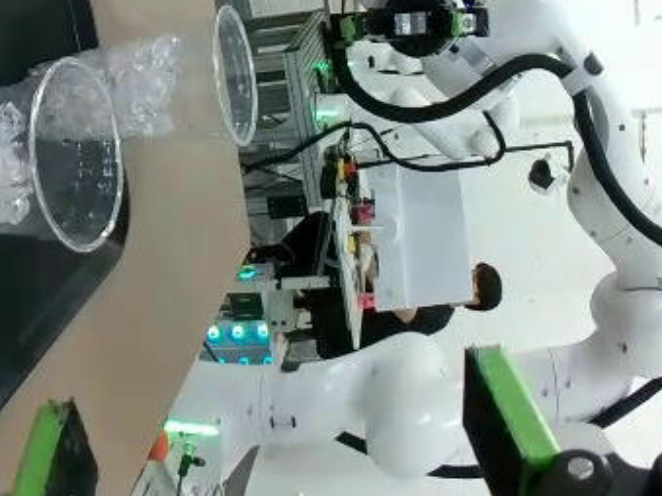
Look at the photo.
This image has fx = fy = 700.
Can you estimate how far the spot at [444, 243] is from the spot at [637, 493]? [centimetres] Approx. 260.5 centimetres
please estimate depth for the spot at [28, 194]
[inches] Approx. 11.6 inches
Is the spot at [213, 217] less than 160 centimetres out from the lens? Yes
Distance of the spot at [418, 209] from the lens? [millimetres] Approx. 2746 millimetres
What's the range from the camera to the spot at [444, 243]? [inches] Approx. 105.5 inches
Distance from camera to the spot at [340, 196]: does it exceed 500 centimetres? No
